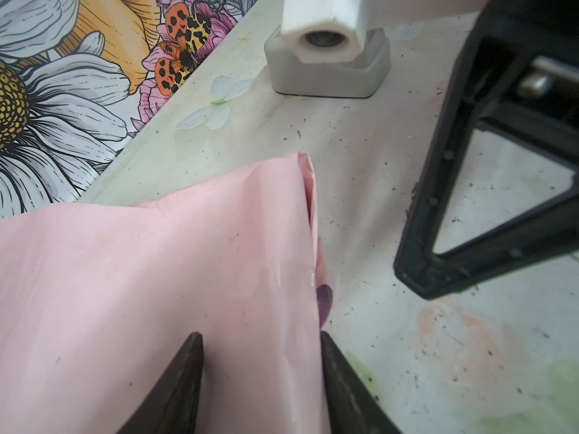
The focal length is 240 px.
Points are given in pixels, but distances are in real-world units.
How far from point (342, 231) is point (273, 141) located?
0.119 metres

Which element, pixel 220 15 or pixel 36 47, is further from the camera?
pixel 220 15

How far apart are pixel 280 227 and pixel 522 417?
0.130 metres

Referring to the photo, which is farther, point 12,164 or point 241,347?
point 12,164

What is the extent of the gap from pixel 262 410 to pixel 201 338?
3.1 cm

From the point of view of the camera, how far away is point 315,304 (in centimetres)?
8.9

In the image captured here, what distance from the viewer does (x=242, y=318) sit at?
0.296 feet

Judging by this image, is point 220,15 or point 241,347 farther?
point 220,15

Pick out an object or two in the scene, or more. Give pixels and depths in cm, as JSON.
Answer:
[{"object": "paper", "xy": [147, 281], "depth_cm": 10.9}, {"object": "grey tape dispenser", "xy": [327, 80], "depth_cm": 24.0}]

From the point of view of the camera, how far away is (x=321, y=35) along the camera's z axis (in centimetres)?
10.9

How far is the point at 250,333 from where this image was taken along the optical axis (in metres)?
0.086

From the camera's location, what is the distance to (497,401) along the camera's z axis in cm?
12.5

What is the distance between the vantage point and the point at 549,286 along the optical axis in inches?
5.48

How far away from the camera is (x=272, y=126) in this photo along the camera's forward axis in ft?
0.849

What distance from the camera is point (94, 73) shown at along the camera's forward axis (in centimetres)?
30.9

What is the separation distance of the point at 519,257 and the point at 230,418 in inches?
3.99

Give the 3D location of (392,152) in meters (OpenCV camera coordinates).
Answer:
(0.079, -0.048, 0.201)

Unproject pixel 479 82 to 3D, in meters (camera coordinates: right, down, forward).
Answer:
(0.053, -0.036, 0.075)
